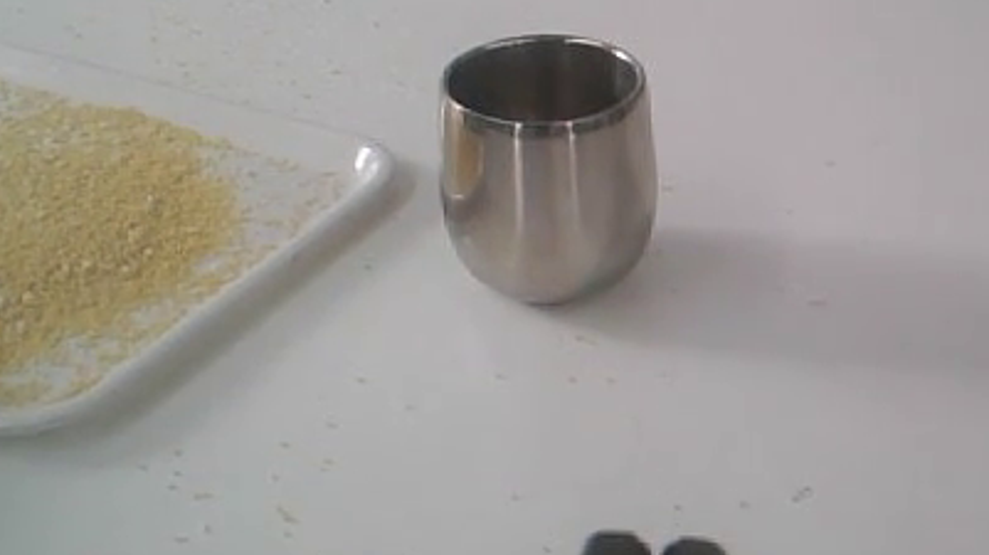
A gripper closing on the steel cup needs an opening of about 7.9 centimetres.
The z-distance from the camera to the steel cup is 41.9 centimetres.
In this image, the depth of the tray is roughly 45.9 centimetres.
